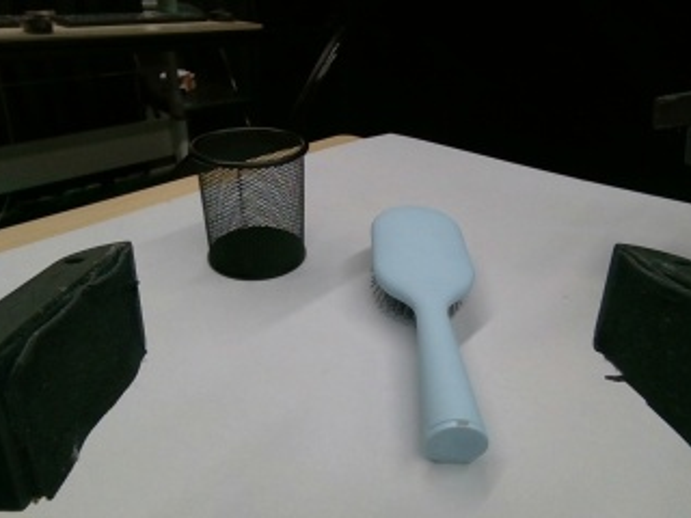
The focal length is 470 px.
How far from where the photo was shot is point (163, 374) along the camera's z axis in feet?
0.910

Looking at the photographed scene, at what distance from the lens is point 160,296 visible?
0.347m

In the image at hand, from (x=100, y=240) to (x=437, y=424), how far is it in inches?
13.55

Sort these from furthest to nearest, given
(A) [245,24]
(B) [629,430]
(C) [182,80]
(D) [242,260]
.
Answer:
1. (C) [182,80]
2. (A) [245,24]
3. (D) [242,260]
4. (B) [629,430]

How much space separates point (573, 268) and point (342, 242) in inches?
7.93

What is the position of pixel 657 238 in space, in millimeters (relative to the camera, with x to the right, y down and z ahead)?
(305, -20, 460)

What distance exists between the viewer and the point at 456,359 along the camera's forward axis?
256 mm

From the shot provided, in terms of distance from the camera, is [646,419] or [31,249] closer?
[646,419]

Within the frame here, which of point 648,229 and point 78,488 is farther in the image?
point 648,229

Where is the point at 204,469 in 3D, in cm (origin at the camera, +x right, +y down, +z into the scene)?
(-6.8, 10.2, 22.4)

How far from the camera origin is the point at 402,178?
578 mm

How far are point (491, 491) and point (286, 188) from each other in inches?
9.13

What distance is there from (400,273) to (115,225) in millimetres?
290

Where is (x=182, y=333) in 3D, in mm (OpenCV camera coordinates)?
(-109, 50, 311)

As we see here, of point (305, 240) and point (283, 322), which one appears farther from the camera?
point (305, 240)

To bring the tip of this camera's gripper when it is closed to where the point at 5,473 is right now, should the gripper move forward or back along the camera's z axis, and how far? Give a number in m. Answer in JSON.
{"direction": "back", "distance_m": 0.052}

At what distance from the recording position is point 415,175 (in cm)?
58.5

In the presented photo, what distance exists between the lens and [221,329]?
31.7 cm

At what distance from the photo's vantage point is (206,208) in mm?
355

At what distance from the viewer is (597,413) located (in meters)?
0.264

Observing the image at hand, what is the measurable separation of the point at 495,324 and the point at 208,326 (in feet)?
0.655

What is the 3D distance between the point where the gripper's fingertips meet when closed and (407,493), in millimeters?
153

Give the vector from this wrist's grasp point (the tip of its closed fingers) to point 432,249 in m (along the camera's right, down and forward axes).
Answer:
(0.055, -0.009, 0.229)

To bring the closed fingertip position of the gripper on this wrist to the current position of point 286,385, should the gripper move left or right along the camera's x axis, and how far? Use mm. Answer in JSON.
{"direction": "left", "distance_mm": 43}

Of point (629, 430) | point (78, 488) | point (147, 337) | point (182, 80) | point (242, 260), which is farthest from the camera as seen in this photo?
point (182, 80)

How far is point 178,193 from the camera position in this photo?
0.569 metres

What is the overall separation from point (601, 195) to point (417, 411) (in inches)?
16.80
